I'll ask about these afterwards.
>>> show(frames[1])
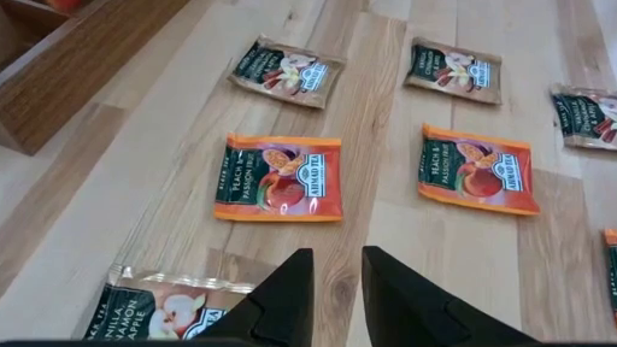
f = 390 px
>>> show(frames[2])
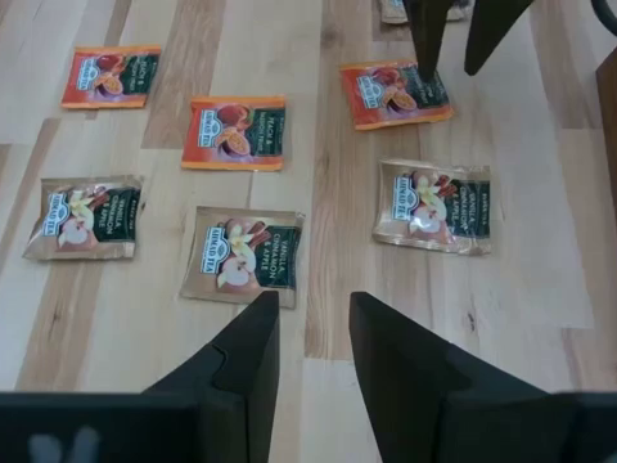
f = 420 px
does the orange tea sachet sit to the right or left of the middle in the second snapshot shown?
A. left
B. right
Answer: A.
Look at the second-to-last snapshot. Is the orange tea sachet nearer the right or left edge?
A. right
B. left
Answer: A.
